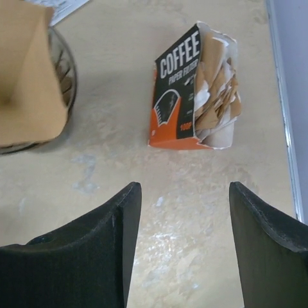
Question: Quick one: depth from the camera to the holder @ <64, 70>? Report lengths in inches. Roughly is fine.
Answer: 8

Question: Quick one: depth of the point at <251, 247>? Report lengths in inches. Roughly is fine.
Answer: 4

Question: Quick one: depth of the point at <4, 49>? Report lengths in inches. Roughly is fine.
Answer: 8

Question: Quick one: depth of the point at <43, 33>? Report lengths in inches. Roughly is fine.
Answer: 7

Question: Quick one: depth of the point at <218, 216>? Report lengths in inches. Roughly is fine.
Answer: 18

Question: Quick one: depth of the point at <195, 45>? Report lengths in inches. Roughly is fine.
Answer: 13

